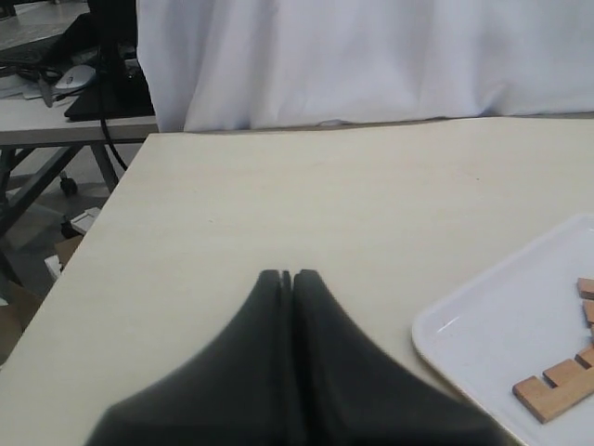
Prompt: Tell which is farther away: the spot at pixel [348, 30] or the mouse at [74, 76].
Response: the mouse at [74, 76]

Prompt: Which is the more distant of the spot at pixel [216, 330] and the spot at pixel [290, 78]?
Response: the spot at pixel [290, 78]

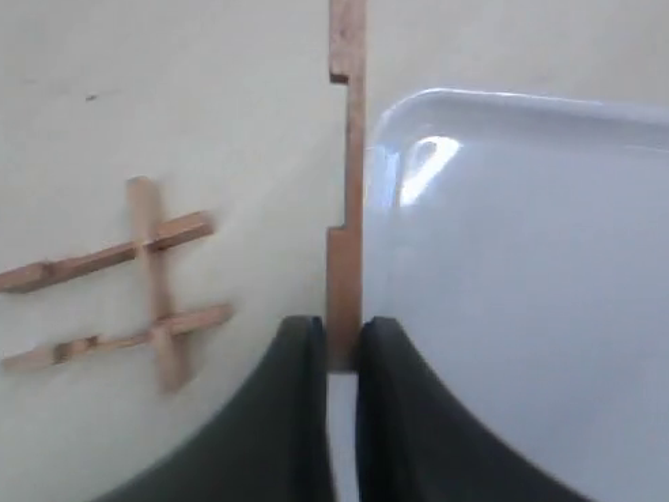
Prompt: Tell which is farther away: the spot at pixel [263, 429] or the spot at pixel [120, 478].
Response: the spot at pixel [120, 478]

Prompt: Which is the more distant of the spot at pixel [206, 483] and the spot at pixel [536, 450]?
Response: the spot at pixel [536, 450]

